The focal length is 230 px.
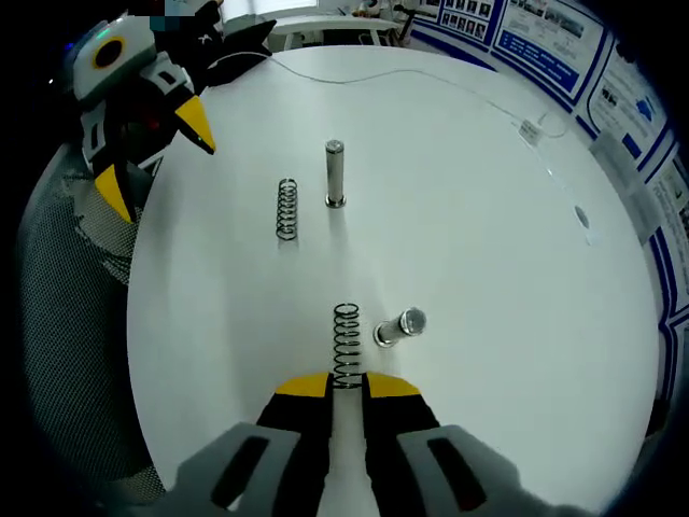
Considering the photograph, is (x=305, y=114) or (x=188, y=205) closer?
(x=188, y=205)

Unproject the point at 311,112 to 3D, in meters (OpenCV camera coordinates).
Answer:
(-0.047, -0.196, 0.240)

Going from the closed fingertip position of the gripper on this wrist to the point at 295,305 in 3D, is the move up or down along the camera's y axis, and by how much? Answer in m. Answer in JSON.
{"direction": "up", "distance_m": 0.035}

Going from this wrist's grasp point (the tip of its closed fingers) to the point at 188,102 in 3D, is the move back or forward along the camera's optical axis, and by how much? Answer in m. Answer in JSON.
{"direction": "back", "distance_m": 0.028}

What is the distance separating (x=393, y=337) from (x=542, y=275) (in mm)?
178

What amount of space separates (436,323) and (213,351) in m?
0.158

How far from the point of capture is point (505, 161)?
22.7 cm

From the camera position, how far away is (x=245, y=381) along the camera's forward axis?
126 mm

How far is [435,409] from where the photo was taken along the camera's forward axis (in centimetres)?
12.3

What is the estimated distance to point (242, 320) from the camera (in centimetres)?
14.2

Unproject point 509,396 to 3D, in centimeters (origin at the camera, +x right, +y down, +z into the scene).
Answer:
(12.7, 10.3, 12.3)

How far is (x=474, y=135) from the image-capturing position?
0.243m

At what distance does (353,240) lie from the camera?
6.64 inches

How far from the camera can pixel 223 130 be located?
0.230 m

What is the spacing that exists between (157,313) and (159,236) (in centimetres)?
7.9

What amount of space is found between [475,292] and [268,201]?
0.184m

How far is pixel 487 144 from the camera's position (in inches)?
9.30

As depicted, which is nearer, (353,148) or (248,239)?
(248,239)

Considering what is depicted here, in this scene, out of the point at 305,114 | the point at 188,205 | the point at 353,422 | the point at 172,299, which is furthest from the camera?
the point at 305,114

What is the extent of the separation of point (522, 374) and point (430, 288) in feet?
0.375

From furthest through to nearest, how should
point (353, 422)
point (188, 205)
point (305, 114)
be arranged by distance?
point (305, 114)
point (188, 205)
point (353, 422)

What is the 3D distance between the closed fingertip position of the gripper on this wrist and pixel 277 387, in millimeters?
53

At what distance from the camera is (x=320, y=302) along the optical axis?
0.492 ft

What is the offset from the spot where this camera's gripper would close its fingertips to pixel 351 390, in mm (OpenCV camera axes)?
(-2, 17, 3)

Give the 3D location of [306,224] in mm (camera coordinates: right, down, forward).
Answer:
(-33, -32, 173)

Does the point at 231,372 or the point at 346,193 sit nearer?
the point at 231,372

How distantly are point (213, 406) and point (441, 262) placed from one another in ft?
0.660
